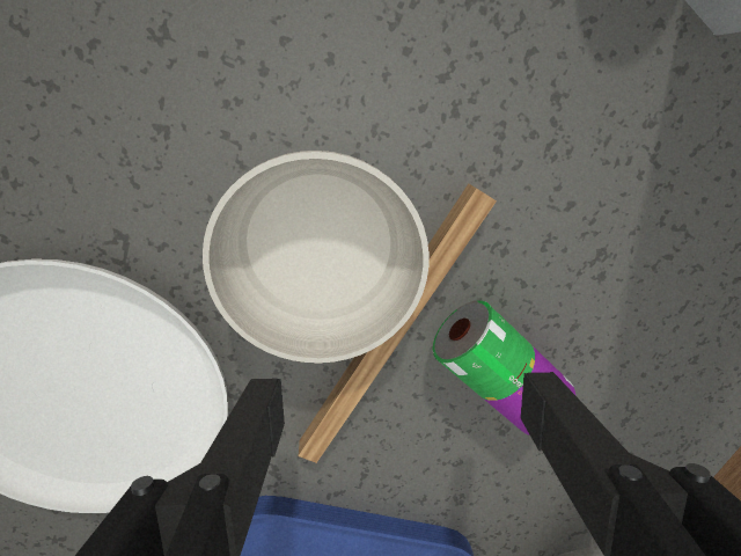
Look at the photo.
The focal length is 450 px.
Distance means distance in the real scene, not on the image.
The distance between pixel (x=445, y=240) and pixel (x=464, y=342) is 4 centimetres.
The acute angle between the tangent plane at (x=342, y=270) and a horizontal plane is 0 degrees.
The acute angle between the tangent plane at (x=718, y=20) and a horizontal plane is 90 degrees.
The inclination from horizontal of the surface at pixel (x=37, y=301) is 0 degrees.
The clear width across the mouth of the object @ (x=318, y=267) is 8 centimetres.
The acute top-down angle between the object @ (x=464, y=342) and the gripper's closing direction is 45 degrees.
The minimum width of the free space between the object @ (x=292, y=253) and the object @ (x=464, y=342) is 3 centimetres.
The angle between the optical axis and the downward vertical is 23 degrees.
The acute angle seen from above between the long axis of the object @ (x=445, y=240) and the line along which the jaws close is 58 degrees.
